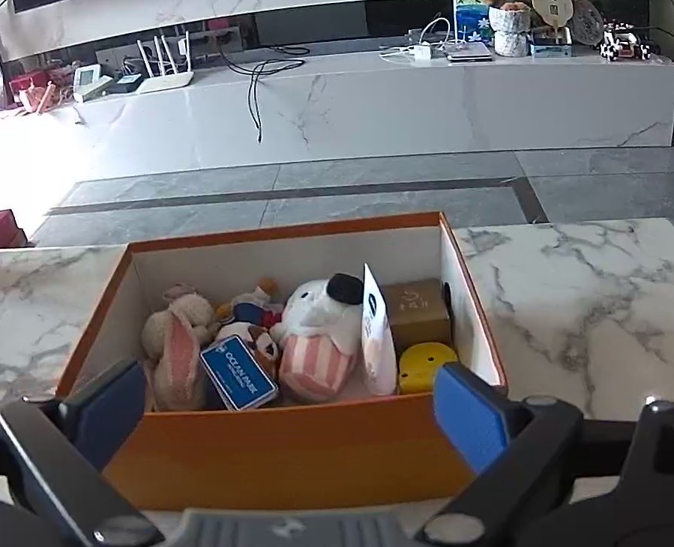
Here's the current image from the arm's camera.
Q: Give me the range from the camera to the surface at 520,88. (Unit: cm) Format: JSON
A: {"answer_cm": 169}
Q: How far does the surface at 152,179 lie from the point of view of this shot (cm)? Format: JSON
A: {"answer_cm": 193}
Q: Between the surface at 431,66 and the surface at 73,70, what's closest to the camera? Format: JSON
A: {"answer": "surface at 431,66"}
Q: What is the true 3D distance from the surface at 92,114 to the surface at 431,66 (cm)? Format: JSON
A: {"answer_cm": 119}
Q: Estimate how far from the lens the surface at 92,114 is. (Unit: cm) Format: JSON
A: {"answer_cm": 182}
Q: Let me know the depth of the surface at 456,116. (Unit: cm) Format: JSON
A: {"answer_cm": 176}
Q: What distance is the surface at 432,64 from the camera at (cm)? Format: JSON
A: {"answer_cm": 169}
